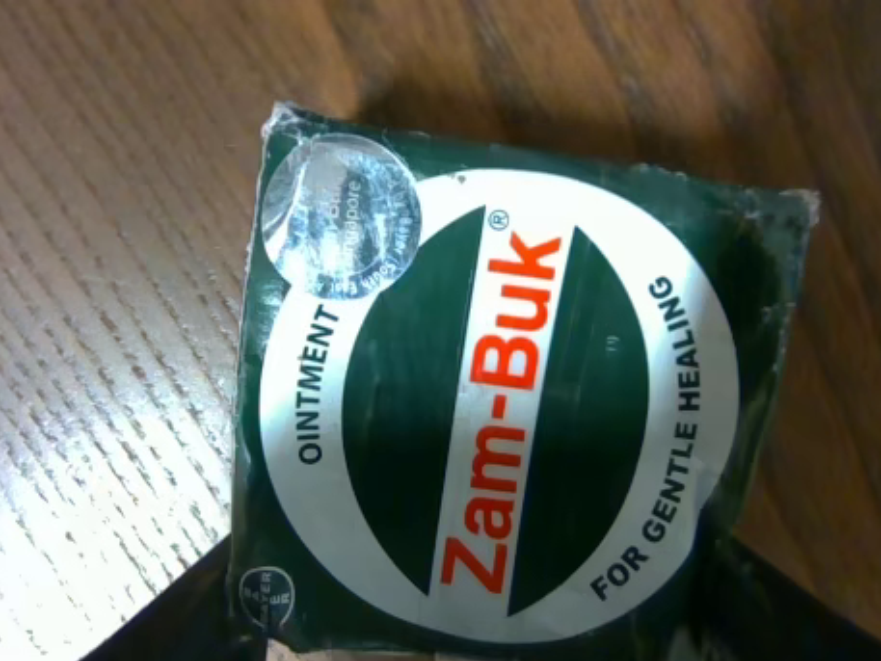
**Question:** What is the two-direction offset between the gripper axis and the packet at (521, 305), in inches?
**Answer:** right 0.3 and up 1.8

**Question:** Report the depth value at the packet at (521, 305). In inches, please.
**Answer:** 2.7

